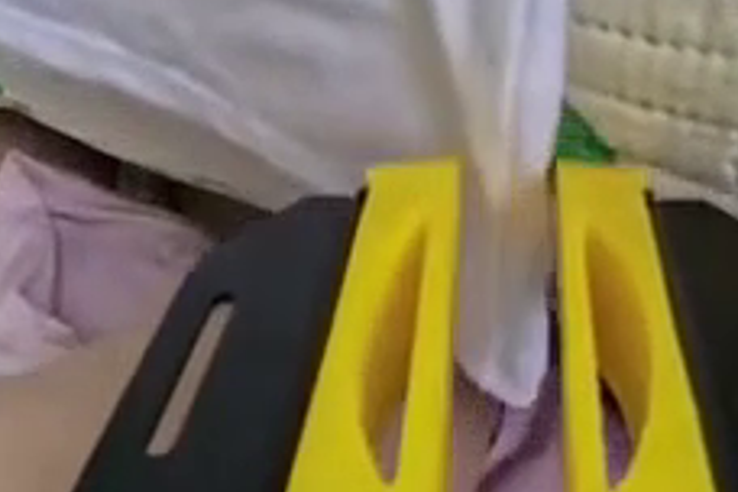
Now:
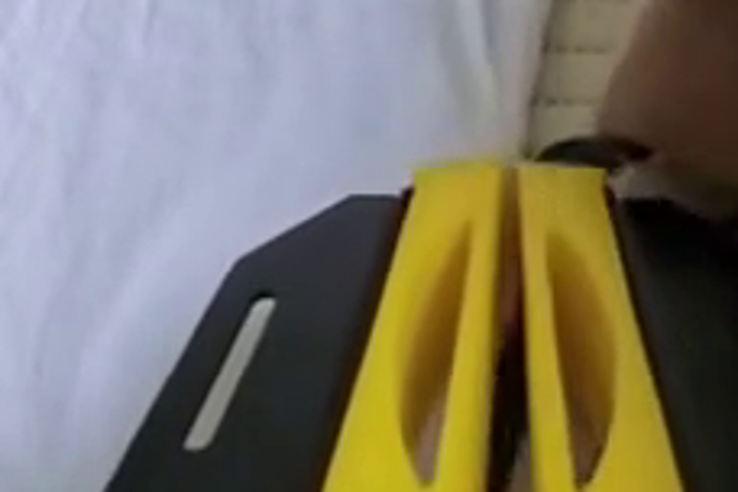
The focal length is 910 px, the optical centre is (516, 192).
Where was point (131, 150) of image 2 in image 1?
out of view
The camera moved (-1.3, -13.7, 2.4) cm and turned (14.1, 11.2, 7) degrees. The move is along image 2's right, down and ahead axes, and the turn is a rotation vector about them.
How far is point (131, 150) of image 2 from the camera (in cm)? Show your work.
Same point in image 1: out of view, so can't triangulate
Depth by eye ≈ 20.2 cm
